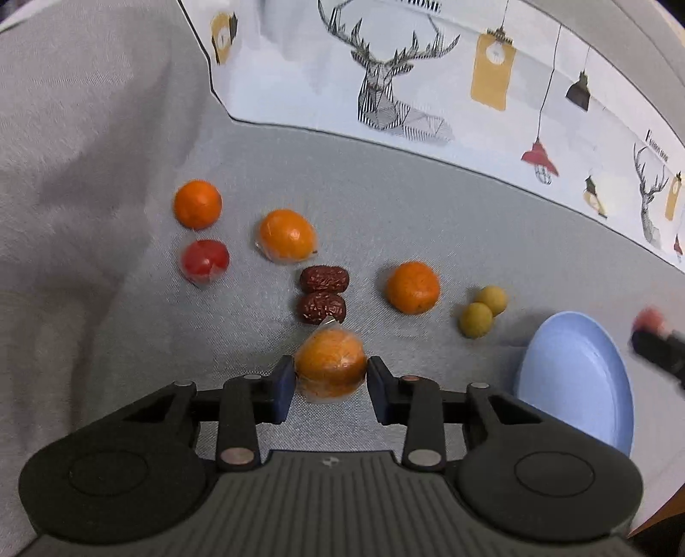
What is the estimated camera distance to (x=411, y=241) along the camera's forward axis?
269 millimetres

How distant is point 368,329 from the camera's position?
0.23 m

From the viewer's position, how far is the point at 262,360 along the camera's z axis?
0.20 meters

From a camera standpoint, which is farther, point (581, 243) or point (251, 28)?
point (581, 243)

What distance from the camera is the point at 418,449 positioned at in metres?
0.06

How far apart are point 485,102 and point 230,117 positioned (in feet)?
1.09

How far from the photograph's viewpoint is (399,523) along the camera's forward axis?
0.04 m

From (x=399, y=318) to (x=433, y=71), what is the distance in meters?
0.33

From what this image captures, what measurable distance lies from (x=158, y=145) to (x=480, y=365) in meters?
0.30

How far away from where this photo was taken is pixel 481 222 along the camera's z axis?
0.30m

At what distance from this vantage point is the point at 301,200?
0.868 feet

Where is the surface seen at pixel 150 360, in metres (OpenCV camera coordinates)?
(-0.121, 0.049, 0.181)

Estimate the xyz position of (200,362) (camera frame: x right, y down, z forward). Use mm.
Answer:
(-87, 49, 190)

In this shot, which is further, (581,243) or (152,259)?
(581,243)

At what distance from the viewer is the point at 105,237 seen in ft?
0.54

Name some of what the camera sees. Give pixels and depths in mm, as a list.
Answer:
- wrapped orange (330,366): 143 mm
- whole plate (574,376): 238 mm
- grey cloth (107,321): 178 mm

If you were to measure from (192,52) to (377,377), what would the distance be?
0.905 ft

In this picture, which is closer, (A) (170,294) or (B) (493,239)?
(A) (170,294)
